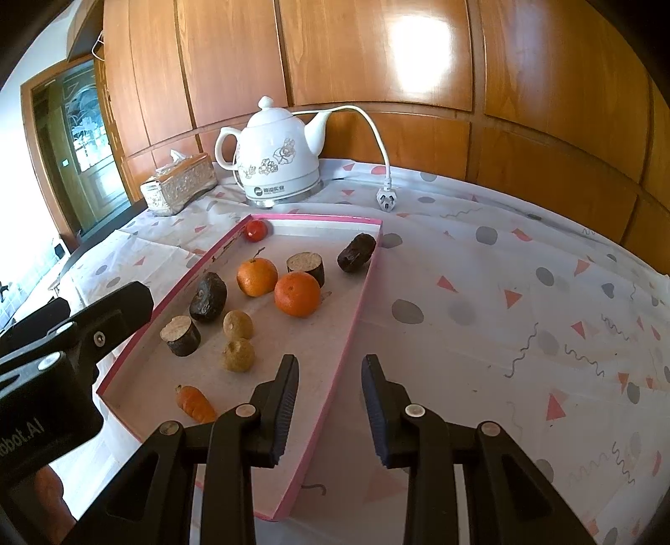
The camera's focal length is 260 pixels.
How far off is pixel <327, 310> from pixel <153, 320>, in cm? about 17.1 cm
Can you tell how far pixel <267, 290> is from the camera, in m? about 0.247 m
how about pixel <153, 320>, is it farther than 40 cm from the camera no
